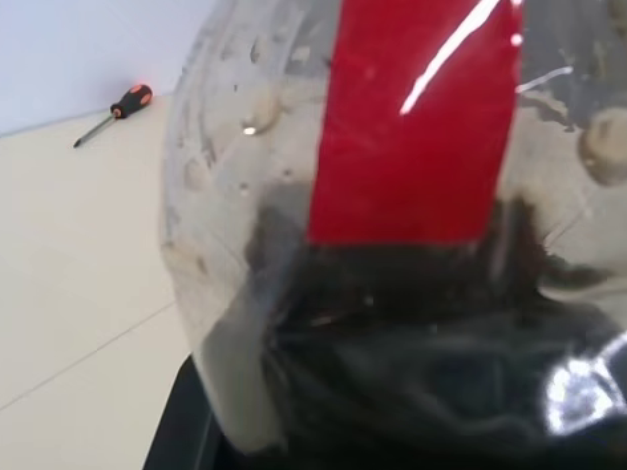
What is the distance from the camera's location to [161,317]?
0.303m

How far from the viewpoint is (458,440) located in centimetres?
6.6

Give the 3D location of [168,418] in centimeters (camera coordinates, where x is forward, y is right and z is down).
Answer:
(7.7, -2.0, 2.6)

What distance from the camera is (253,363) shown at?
0.245ft

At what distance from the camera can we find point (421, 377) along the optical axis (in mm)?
69

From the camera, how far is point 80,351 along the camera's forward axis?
0.914 feet

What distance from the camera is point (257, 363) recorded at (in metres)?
0.074

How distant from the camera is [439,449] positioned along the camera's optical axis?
6.6cm

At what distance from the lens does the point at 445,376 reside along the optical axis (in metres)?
0.070

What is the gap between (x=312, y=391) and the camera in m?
0.070
